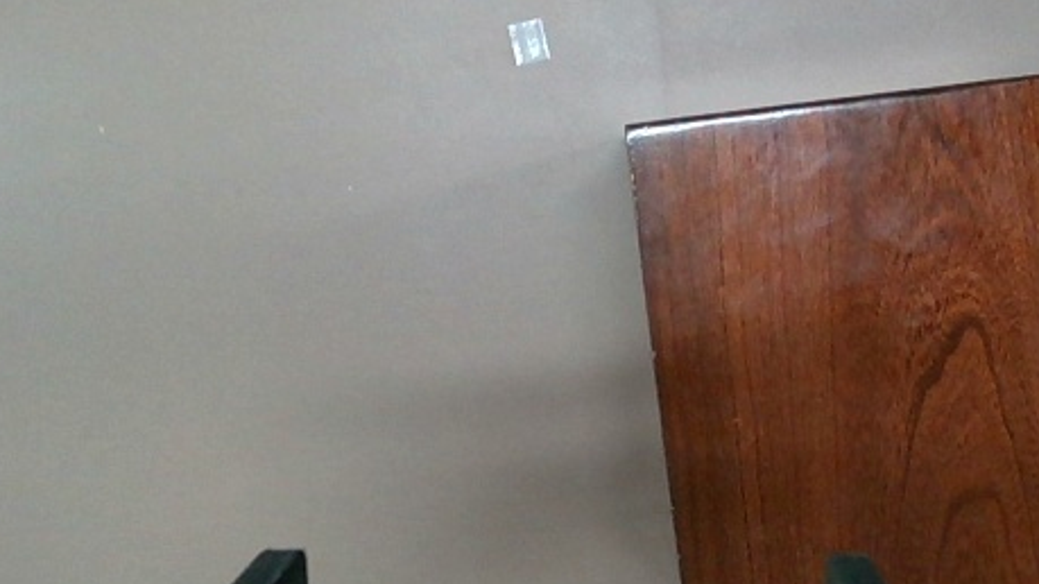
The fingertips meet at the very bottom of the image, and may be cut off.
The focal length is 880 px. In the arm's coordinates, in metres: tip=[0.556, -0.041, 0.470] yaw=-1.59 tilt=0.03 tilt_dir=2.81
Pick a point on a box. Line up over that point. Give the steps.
Box: at (911, 394)
Where the gripper would land: (614, 254)
Gap right in the picture ≈ 0.150 m
Gap up in the picture ≈ -0.047 m
Picture right, in the arm's axes = (cos(yaw), sin(yaw)) = (cos(-1.59), sin(-1.59)) = (-0.019, -1.000)
Picture up, in the arm's axes = (-sin(yaw), cos(yaw)) = (1.000, -0.019)
Move = gap right · picture right + gap up · picture up = 0.150 · (-0.019, -1.000) + (-0.047) · (1.000, -0.019) = (-0.050, -0.149) m
New position = tip + move = (0.556, -0.041) + (-0.050, -0.149) = (0.506, -0.190) m
Distance to move = √((-0.050)² + (-0.149)²) = 0.157 m
Lined up before moving (within 0.02 m)? 0.157 ≥ 0.02, so no
